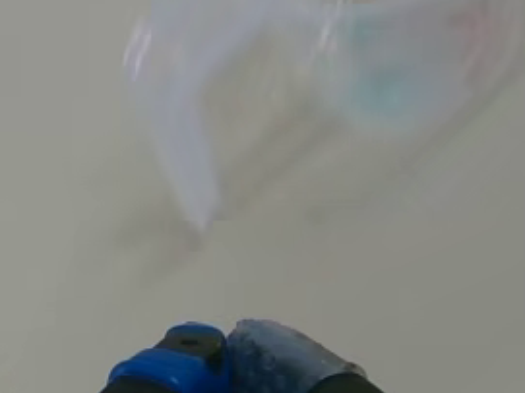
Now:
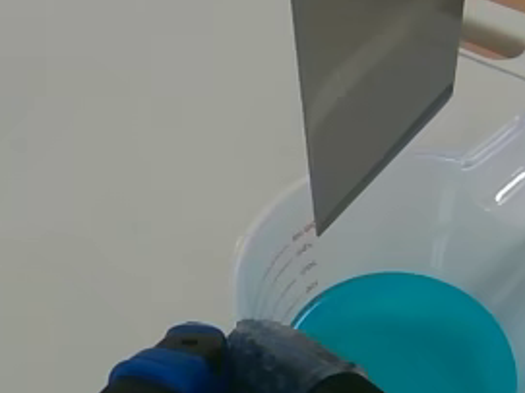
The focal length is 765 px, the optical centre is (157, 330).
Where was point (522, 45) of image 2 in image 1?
out of view
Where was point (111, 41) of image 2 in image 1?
out of view
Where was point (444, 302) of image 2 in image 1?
out of view
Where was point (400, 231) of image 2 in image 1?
out of view
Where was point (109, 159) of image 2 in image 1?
out of view
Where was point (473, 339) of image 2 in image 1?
out of view
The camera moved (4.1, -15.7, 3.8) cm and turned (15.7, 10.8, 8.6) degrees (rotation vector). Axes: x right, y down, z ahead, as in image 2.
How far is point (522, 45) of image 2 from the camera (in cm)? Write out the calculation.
In image 1: out of view, so can't triangulate
Depth by eye ≈ 35.0 cm
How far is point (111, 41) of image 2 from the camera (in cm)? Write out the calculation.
In image 1: out of view, so can't triangulate
Depth by eye ≈ 40.8 cm
